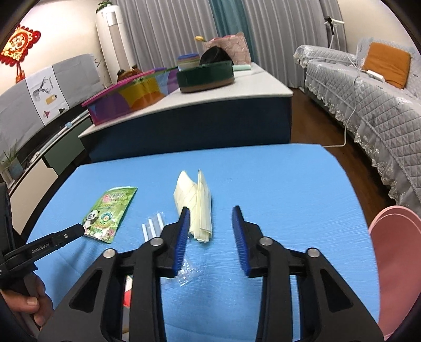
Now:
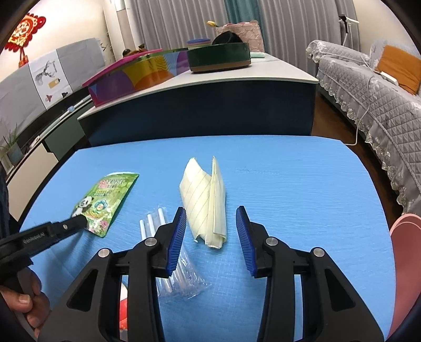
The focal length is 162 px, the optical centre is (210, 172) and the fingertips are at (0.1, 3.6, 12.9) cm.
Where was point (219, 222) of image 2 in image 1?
[204, 221]
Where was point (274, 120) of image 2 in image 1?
[255, 132]
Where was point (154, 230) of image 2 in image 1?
[155, 231]
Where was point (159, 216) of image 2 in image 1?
[157, 220]
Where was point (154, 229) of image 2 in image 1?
[155, 230]
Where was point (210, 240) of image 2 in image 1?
[198, 235]
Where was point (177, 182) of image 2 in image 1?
[172, 191]
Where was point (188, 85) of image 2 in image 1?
[178, 107]
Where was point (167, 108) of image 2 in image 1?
[161, 127]
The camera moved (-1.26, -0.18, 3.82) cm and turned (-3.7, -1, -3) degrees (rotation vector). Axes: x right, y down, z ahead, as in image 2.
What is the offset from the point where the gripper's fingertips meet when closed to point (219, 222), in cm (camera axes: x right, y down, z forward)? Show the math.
Match in image 1: (204, 221)
Lens distortion: small
Without the rotation = (204, 221) rotated by (3.7, 1, 3) degrees = (205, 209)
Shift in x = 205 - 219 = -14 px
Pixels from centre = 205 - 210 = -5 px
Depth = (focal length * move right - pixels from centre * move ahead) / shift = (162 * (-1.26) - (-5) * 3.82) / (-14) = (-204.12 - (-19.1)) / (-14) = -185.02 / (-14) = 13.2 cm
Right of the camera = (x - centre x) * depth / focal length = (219 - 210) * 13.2 / 162 = 0.7 cm
Down from the camera = (y - centre y) * depth / focal length = (222 - 172) * 13.2 / 162 = 4.1 cm
From the fingertips = (right, down, depth) - fingertips = (0.7, 4.1, 13.2) - (0.1, 3.6, 12.9) = (0.6, 0.5, 0.3) cm
Between the fingers? yes
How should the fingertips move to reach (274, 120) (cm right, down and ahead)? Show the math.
Match in image 1: (255, 132)
Lens distortion: too large to triangulate
Estimated depth ≈ 24.0 cm
Right of the camera ≈ 10.5 cm
Down from the camera ≈ -8.6 cm
From the fingertips = (right, down, depth) - fingertips = (10.5, -8.6, 24.0) - (0.1, 3.6, 12.9) = (10.4, -12.2, 11.1) cm
Between the fingers? no
